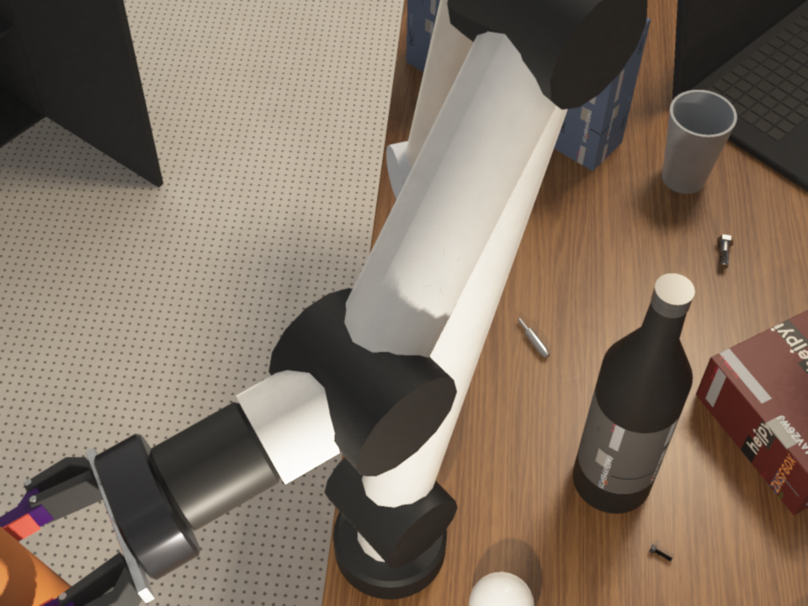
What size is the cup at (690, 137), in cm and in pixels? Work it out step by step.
Actual span ≈ 11.5 cm
Opposite edges: (667, 185), (713, 93)
Span in the image = √((713 - 667)² + (185 - 93)²) = 103 px
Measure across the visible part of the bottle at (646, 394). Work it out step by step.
Actual span ≈ 7.2 cm
Opposite edges: (598, 378), (682, 407)
Span in the image = √((682 - 598)² + (407 - 378)²) = 89 px
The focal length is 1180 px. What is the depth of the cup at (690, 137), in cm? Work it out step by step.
Depth = focal length × actual span / span in the image = 1180 × 11.5 / 103 = 131.7 cm
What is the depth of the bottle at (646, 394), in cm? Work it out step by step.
Depth = focal length × actual span / span in the image = 1180 × 7.2 / 89 = 95.5 cm
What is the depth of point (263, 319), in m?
2.22
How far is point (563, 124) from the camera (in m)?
1.36
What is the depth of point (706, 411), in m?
1.18
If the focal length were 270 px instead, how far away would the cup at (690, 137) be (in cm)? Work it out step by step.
Depth = focal length × actual span / span in the image = 270 × 11.5 / 103 = 30.1 cm
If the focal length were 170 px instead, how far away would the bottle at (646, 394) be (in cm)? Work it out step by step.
Depth = focal length × actual span / span in the image = 170 × 7.2 / 89 = 13.8 cm
